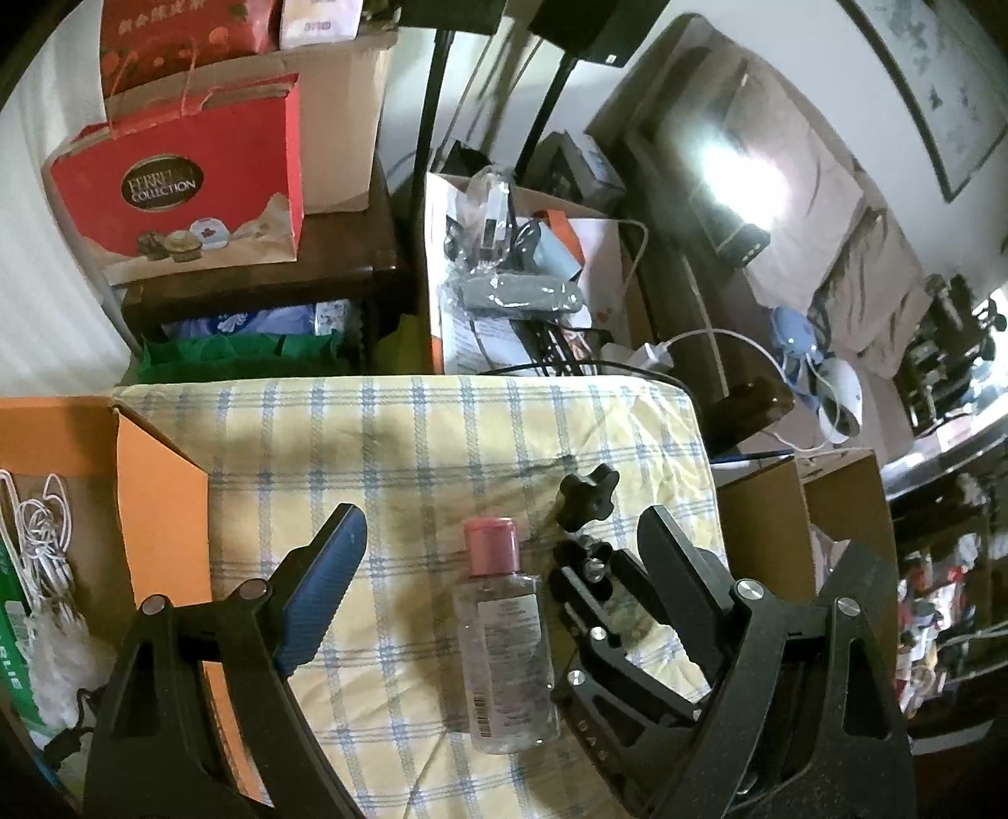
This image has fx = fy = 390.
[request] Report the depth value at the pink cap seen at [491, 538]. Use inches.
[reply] About 7 inches.
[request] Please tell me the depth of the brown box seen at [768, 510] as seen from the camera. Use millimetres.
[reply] The camera is 245 millimetres from the brown box seen at [768, 510].
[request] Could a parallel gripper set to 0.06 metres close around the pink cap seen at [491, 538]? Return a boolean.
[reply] True
